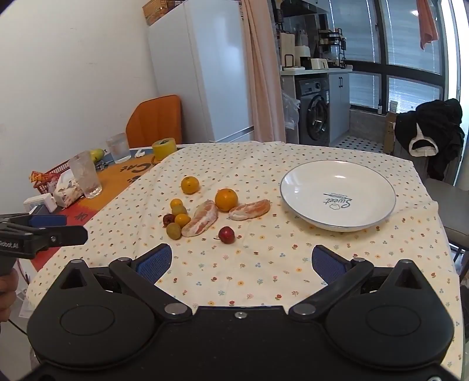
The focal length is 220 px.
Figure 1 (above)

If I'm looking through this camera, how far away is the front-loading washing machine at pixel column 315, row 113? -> 1824 mm
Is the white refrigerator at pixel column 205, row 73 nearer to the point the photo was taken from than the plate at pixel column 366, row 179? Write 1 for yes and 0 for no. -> 0
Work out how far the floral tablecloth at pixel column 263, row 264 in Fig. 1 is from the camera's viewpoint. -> 284 mm
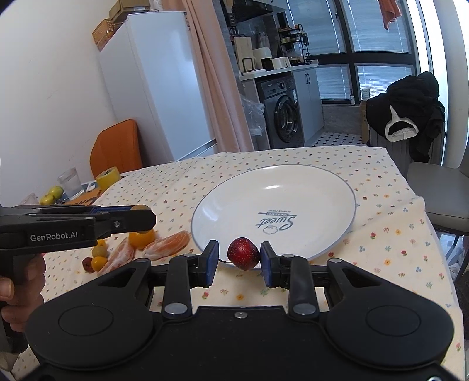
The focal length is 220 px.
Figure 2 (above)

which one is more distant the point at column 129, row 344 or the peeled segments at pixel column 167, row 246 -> the peeled segments at pixel column 167, row 246
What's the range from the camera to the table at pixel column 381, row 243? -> 208 mm
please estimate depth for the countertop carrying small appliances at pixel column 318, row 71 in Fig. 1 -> 1623 mm
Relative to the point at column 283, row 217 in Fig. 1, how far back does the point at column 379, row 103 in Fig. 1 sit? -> 1792 mm
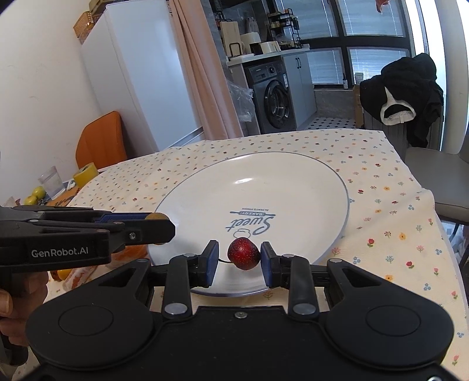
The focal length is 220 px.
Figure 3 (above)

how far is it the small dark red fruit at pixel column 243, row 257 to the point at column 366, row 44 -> 2678 mm
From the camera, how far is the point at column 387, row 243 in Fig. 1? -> 271 mm
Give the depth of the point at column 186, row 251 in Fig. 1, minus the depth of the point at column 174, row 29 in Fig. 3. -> -591 mm
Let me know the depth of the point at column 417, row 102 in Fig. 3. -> 654 mm
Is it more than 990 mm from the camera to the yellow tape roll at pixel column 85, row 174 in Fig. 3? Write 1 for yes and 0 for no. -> 0
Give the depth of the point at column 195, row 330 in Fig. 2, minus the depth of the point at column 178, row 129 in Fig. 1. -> -1113 mm
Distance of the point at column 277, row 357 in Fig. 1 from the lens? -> 39 mm
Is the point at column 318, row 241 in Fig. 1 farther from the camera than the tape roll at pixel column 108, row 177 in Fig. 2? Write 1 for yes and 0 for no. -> 0
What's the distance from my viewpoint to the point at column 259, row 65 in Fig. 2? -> 1788 mm
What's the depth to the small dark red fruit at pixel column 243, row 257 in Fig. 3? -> 134 mm
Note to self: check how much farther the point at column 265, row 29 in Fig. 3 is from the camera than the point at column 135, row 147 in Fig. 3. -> 1017 mm
